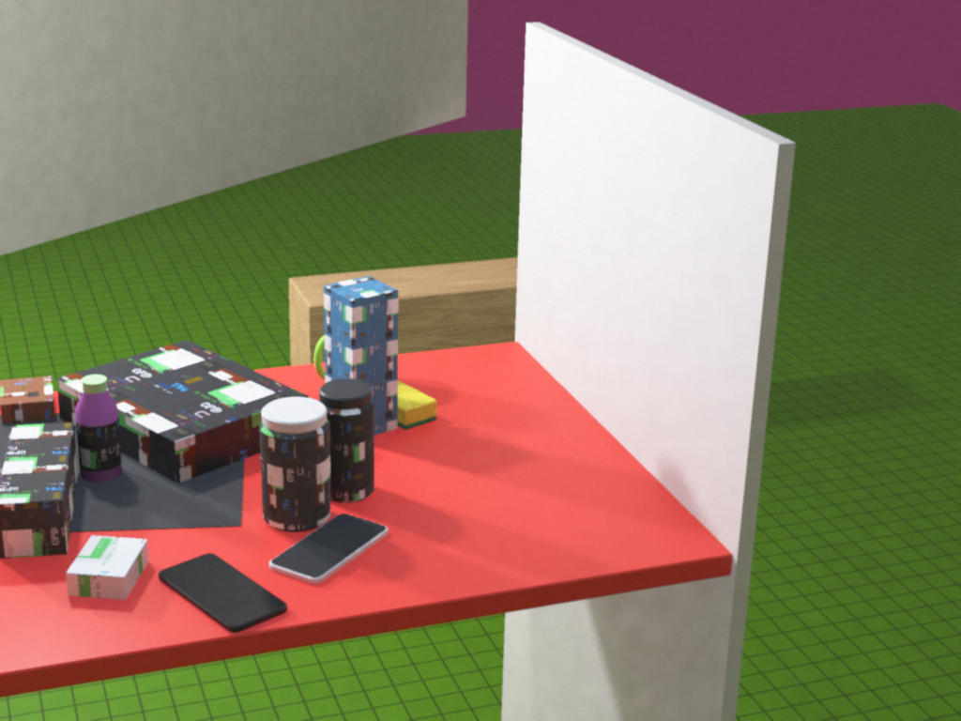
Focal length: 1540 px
Estimate how far the surface at [329, 550] lies from the surface at [0, 439] in the physical scene. (Unit: feet) No need to be exact.
2 ft.

Depth ordering question: the surface at [388, 388] in front of the surface at [329, 550] relative to the camera? Write 1 for yes and 0 for no.
0

Along the viewing direction, how far away is the surface at [350, 321] in feet? No need to be exact.
7 ft.

Is the box seen at [182, 407] less than 20 ft out from the lens? Write 1 for yes and 0 for no.
1

The surface at [54, 491] or the surface at [221, 403]: which one is nearer the camera?
The surface at [54, 491].

Of the surface at [831, 445] and the bottle seen at [98, 432], which one is farther from the camera?
The surface at [831, 445].

